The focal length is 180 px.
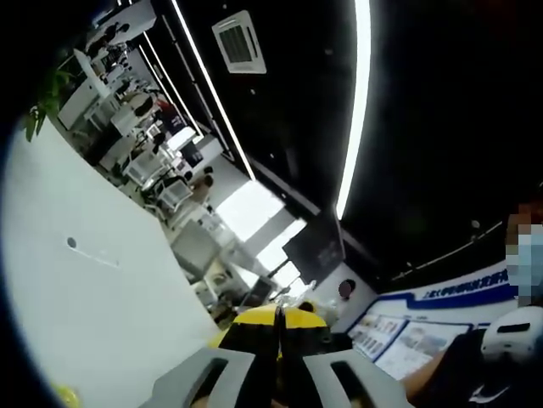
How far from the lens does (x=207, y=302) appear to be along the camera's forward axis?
162.5 centimetres

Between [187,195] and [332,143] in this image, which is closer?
[332,143]

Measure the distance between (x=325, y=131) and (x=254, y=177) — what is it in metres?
3.826

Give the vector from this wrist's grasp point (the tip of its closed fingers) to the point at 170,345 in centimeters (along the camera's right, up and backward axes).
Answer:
(-34.7, -34.0, -26.5)

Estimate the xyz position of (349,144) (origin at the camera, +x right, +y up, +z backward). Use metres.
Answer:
(0.696, 0.799, -1.625)

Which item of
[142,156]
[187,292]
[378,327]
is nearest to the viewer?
[187,292]

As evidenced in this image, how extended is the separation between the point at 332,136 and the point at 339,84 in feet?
2.717

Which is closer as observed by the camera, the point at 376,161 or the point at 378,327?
the point at 376,161

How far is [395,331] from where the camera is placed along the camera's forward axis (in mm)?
1765

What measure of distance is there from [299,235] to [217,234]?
159.50 inches

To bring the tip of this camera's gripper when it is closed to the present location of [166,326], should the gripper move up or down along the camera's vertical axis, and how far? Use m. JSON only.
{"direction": "down", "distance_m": 0.308}

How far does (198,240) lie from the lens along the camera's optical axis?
4.809ft

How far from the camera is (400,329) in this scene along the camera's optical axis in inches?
67.84

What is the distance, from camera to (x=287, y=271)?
4.116 meters

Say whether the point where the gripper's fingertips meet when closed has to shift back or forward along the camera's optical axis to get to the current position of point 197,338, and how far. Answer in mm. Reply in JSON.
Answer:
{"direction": "forward", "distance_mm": 414}

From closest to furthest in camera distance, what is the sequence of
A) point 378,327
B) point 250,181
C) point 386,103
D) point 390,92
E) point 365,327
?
point 390,92
point 386,103
point 378,327
point 365,327
point 250,181

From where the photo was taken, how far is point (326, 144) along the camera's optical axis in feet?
7.913

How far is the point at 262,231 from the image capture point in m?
5.194

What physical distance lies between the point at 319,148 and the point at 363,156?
2.545 feet

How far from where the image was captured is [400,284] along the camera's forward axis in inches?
113.98

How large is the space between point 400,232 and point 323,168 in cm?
166.4

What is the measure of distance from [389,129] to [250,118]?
279.9cm

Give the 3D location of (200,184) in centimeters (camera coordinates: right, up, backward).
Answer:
(-159.2, 74.1, -326.4)

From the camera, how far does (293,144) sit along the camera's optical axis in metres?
3.013

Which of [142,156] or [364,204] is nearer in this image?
[142,156]

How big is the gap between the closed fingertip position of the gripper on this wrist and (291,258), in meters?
0.790

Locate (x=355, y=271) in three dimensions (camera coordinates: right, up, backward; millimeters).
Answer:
(1938, -1287, -4319)
